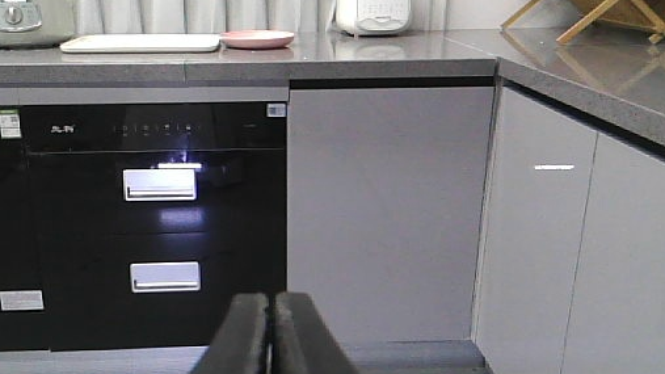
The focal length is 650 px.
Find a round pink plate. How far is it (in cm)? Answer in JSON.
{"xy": [256, 40], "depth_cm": 159.2}
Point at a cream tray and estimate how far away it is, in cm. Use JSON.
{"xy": [141, 42], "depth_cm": 169.2}
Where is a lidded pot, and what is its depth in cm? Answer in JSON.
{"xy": [16, 15], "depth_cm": 159.5}
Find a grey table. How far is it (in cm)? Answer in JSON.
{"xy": [378, 53], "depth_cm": 154.0}
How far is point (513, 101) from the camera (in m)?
1.38
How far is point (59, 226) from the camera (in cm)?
146.6
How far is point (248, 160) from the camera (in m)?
1.51
